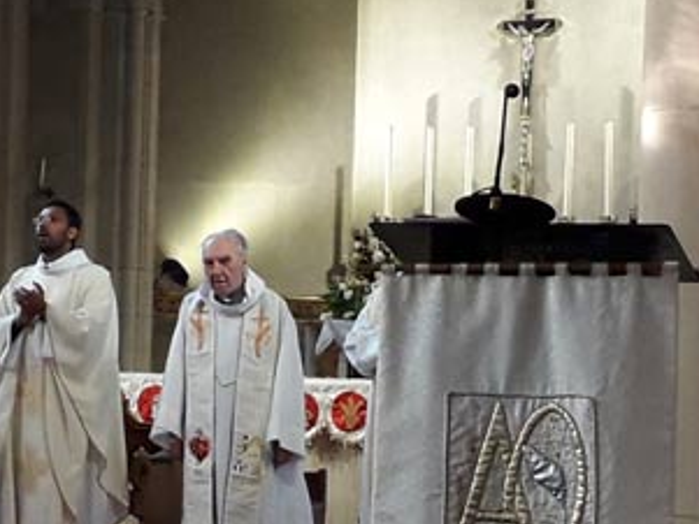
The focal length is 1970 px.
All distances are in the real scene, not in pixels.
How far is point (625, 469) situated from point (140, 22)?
38.9 feet

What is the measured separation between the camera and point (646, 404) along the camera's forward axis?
10.0 feet

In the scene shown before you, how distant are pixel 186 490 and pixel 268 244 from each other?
642cm

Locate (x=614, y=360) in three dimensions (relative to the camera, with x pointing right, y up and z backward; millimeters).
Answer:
(412, -154, -3072)

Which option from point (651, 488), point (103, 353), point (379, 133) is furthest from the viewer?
point (379, 133)

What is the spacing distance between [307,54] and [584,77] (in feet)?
7.32

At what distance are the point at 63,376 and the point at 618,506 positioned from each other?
589cm

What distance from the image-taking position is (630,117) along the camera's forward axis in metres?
13.7

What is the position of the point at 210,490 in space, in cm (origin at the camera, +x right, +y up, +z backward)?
(-60, -98, -838)

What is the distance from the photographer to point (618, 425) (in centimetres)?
306

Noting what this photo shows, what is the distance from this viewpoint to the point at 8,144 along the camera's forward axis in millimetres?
14484

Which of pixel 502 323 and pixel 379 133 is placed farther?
pixel 379 133

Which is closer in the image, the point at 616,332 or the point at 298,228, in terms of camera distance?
the point at 616,332

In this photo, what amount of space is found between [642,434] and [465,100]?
37.1 ft

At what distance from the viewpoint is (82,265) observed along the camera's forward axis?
29.0ft

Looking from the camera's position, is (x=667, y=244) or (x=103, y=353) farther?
(x=103, y=353)

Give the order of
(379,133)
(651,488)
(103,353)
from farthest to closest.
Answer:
(379,133) > (103,353) > (651,488)

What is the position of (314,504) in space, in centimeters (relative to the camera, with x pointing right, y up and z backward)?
(-16, -111, -899)

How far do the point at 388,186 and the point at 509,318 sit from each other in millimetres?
10882

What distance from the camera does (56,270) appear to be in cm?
883

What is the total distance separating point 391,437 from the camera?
3.15 m

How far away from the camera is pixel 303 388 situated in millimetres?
8630

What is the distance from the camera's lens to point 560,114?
1392 centimetres
